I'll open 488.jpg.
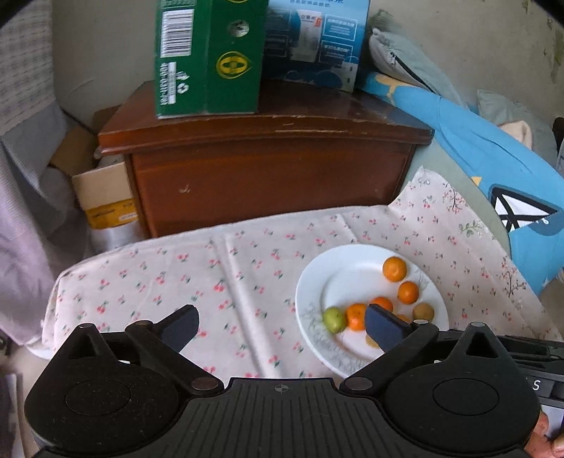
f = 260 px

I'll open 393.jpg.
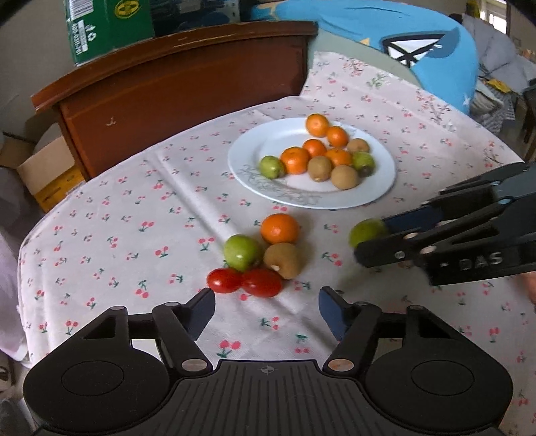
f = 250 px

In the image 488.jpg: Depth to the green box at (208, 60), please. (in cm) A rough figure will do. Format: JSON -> {"answer_cm": 21}
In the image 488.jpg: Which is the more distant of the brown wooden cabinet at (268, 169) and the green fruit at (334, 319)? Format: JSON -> {"answer": "brown wooden cabinet"}
